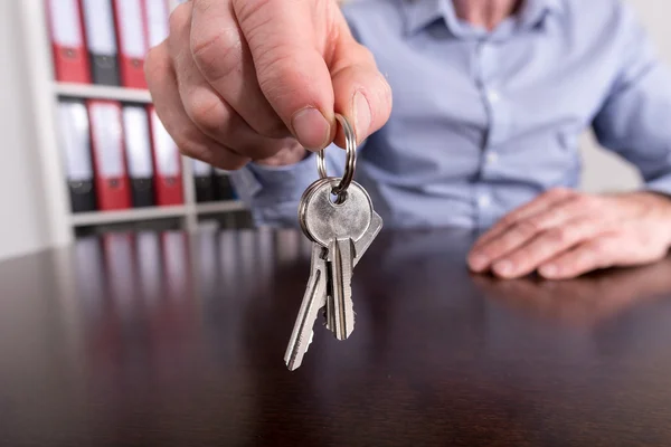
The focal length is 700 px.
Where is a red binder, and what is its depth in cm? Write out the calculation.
Pixel: (109, 155)
Endpoints: (102, 100), (114, 209)
Size in pixels = sqrt((114 - 102)^2 + (209 - 100)^2) = 110 px
Actual size: about 31.0 cm
Depth = focal length * actual size / size in pixels = 700 * 31.0 / 110 = 197.3 cm
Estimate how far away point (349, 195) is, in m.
0.563
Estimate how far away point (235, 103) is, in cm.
62.5
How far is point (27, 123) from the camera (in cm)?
195.3
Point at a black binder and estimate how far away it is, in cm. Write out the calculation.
Pixel: (77, 154)
Endpoints: (71, 100), (84, 211)
Size in pixels = sqrt((84 - 71)^2 + (211 - 100)^2) = 112 px
Actual size: about 31.0 cm
Depth = focal length * actual size / size in pixels = 700 * 31.0 / 112 = 193.8 cm
